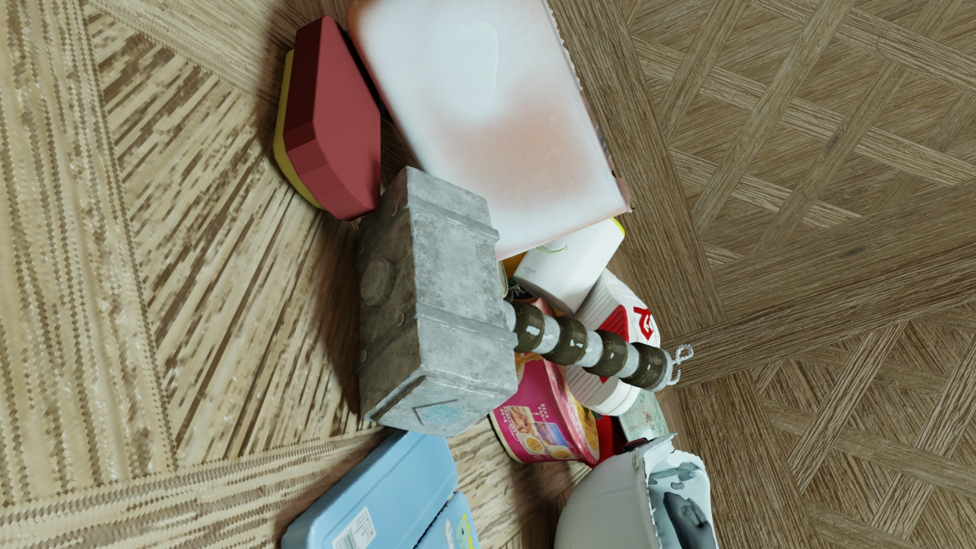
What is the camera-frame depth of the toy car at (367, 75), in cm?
69.4
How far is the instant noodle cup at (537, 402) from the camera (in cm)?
73.5
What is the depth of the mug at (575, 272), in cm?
76.5
